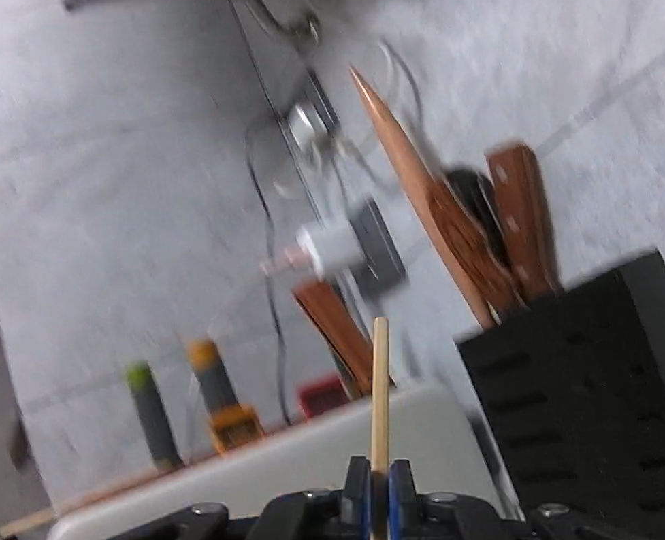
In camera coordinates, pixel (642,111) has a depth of 25.9 cm.
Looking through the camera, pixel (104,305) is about 50.7 cm away.
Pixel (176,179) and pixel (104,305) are 17.9 cm apart.
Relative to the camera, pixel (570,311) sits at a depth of 28.3 cm.
